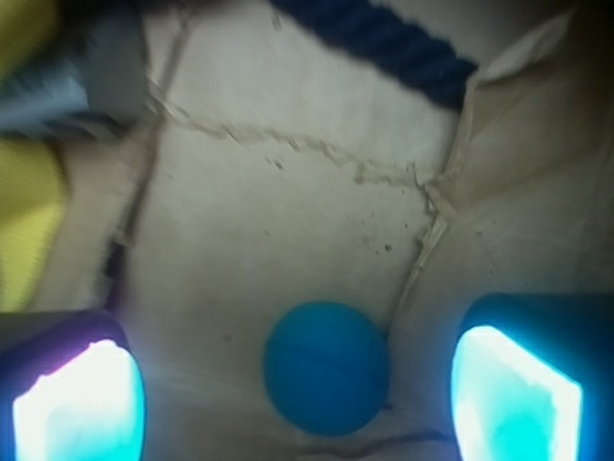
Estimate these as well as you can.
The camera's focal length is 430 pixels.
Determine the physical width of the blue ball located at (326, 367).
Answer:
Roughly 3.7 centimetres.
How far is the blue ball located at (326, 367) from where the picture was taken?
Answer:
Roughly 12.4 centimetres.
